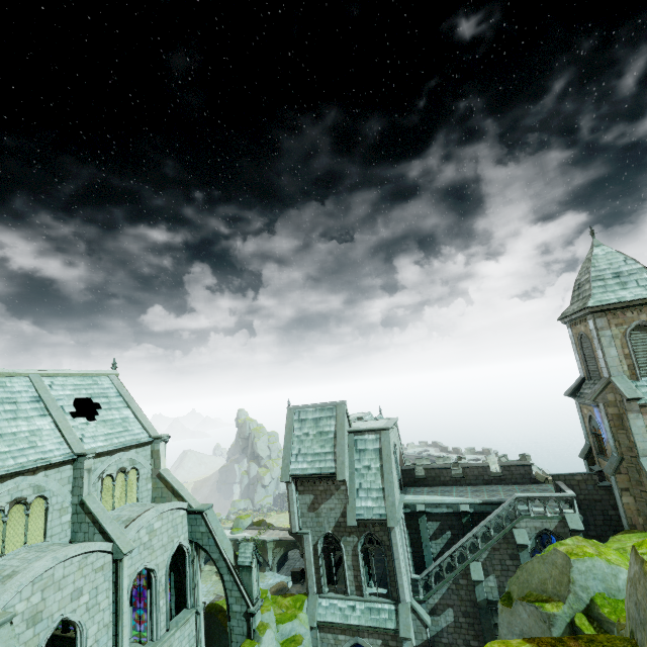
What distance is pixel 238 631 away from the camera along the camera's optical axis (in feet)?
68.3

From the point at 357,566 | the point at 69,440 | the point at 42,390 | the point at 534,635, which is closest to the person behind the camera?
the point at 534,635

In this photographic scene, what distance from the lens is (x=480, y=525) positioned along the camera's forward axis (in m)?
22.4

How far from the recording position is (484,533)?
76.6 feet

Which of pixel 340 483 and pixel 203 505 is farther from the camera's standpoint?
pixel 340 483

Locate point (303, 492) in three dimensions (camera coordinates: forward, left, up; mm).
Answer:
(26312, 1603, -13773)

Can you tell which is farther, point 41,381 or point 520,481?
point 520,481

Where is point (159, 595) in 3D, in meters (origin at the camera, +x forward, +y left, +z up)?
(19.97, 10.14, -16.82)

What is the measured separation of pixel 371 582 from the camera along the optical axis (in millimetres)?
26250

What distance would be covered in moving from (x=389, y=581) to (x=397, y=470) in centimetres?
839

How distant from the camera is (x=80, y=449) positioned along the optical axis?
2030cm

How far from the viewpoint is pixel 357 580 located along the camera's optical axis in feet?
78.8

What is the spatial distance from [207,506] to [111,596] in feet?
22.0

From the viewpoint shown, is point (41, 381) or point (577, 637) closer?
point (577, 637)

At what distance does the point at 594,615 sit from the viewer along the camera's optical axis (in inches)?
415

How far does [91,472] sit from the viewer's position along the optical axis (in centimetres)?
1994

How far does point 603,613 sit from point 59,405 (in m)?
29.8

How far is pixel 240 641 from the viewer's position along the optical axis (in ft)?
67.8

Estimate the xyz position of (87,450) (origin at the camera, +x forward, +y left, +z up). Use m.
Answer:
(20.05, 14.63, -7.86)

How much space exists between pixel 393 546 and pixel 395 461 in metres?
7.44

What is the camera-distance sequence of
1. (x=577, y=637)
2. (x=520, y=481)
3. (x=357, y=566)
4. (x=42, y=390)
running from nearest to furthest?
1. (x=577, y=637)
2. (x=42, y=390)
3. (x=357, y=566)
4. (x=520, y=481)

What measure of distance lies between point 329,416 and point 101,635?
18.4 m

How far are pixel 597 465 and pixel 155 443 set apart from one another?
111 ft
